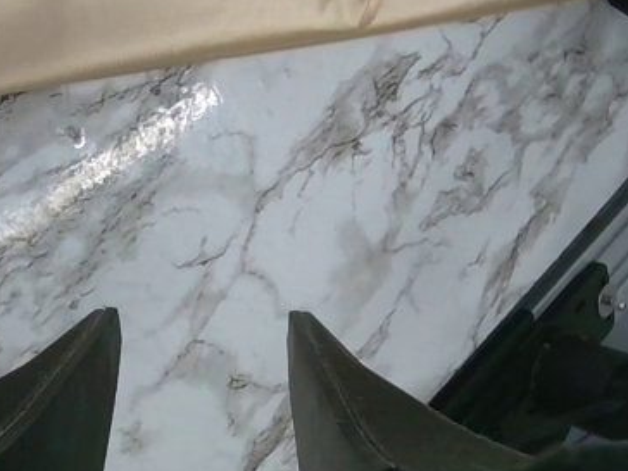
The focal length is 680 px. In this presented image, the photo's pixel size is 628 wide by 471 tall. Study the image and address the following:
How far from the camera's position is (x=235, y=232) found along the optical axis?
1.051 feet

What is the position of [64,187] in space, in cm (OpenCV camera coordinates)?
(-9.9, -1.9, 25.8)

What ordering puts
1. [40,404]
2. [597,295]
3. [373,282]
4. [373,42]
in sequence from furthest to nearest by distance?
1. [597,295]
2. [373,282]
3. [373,42]
4. [40,404]

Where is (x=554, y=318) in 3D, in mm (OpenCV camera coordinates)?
(178, 62, 529)

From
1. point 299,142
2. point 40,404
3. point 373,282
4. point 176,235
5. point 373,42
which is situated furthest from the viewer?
point 373,282

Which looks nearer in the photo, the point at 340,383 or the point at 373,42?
the point at 340,383

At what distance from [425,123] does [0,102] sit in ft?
0.79

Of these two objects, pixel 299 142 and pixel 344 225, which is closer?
pixel 299 142

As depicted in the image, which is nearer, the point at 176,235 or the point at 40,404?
the point at 40,404

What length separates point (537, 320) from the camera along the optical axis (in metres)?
0.52

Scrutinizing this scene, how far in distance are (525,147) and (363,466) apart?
43.7 centimetres

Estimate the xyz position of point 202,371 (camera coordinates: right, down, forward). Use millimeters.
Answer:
(-54, 66, 322)

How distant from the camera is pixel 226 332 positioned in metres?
0.33

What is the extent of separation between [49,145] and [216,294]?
108 mm

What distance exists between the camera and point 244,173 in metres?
0.32

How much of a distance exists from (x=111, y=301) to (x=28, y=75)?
9.9cm

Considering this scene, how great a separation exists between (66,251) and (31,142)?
46 mm

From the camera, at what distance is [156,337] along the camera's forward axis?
300mm

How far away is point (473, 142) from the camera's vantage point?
1.424 feet

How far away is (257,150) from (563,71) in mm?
268

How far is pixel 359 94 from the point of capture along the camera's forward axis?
0.36m

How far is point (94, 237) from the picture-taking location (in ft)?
0.89

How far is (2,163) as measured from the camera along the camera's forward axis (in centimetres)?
24.0
